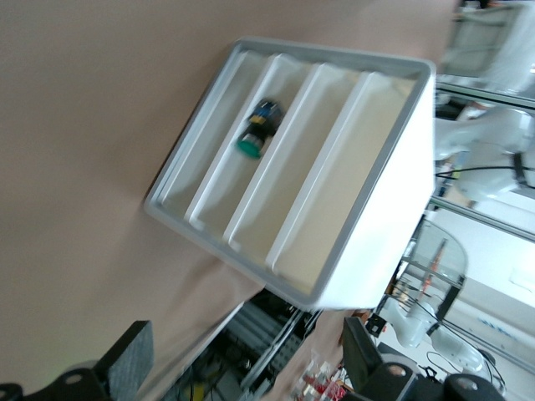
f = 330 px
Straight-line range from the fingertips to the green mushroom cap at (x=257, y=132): 313 mm.
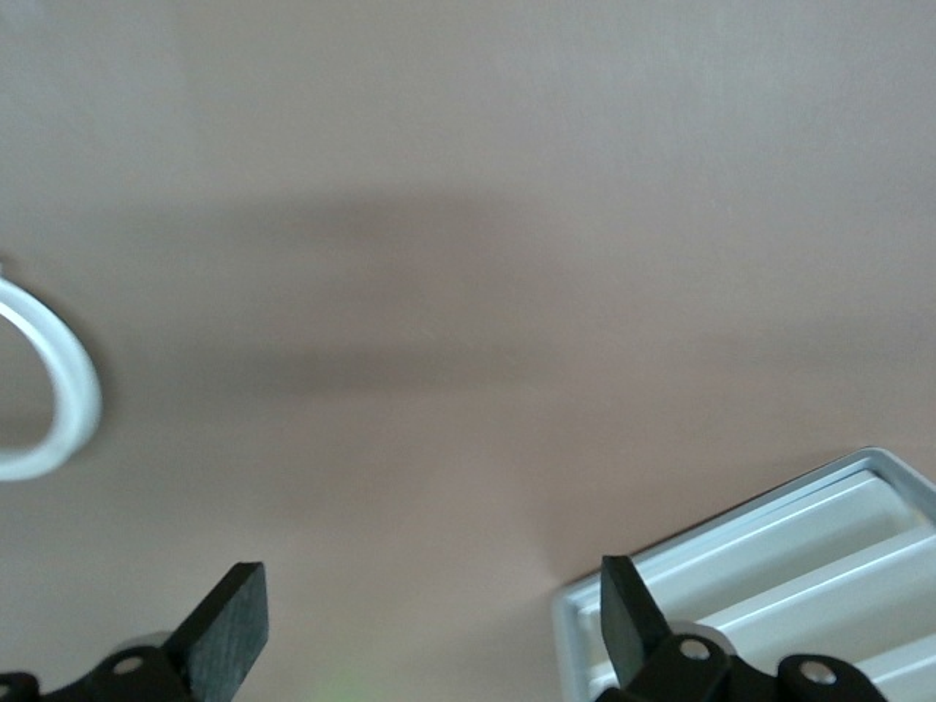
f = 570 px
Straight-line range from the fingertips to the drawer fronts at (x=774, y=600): 318 mm.
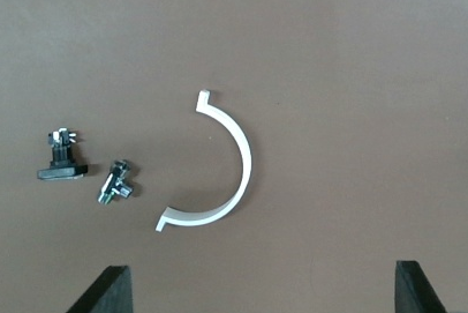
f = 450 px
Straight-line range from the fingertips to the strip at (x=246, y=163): 411 mm.
